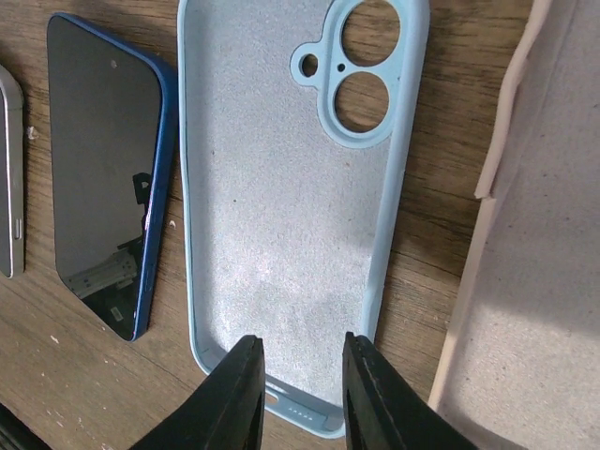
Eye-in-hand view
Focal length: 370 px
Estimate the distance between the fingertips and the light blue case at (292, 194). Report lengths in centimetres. 5.4cm.
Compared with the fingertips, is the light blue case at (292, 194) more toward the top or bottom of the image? Top.
